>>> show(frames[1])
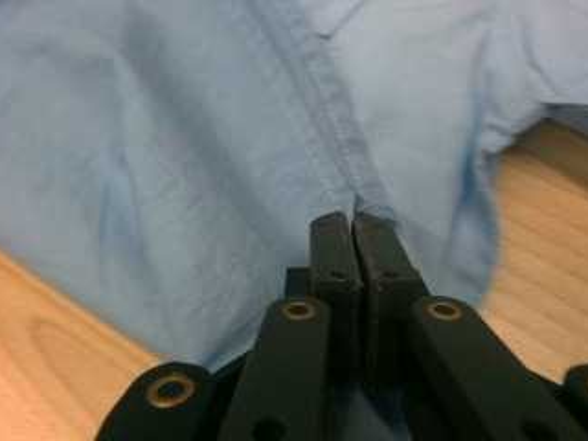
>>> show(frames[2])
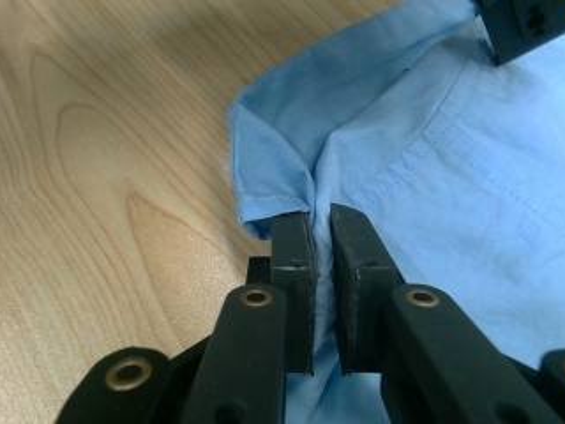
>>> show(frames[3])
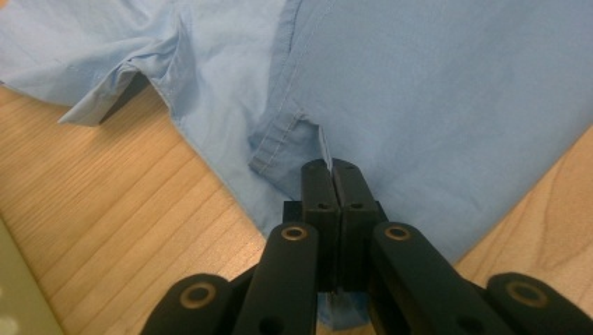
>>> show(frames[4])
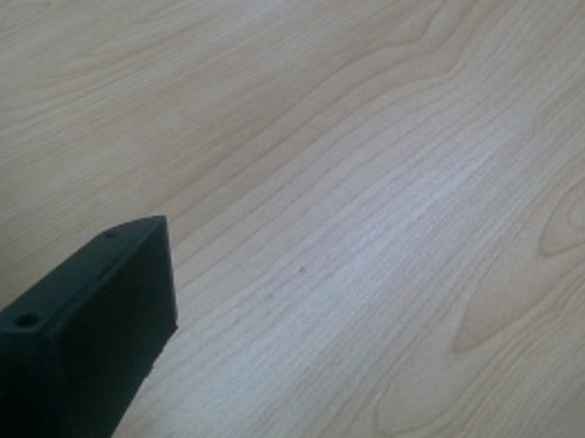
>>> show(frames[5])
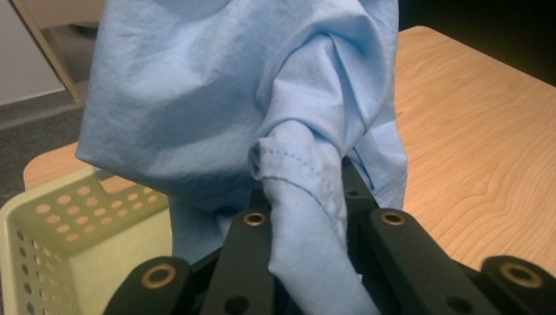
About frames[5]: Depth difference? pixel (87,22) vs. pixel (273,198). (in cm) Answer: Looks like 152.1cm.
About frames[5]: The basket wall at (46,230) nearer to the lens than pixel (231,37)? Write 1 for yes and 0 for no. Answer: 0
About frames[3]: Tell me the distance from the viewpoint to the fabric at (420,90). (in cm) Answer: Estimated at 10.4cm.
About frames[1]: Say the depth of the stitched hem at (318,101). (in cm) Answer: Approximately 12.5cm.
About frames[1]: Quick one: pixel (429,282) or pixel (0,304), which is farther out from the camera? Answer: Pixel (0,304) is more distant.
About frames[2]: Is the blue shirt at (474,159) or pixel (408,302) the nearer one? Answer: Pixel (408,302) is closer.
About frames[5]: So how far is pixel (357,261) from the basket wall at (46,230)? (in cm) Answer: I get 26.7cm.
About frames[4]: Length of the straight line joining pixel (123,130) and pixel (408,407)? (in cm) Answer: 18.1cm
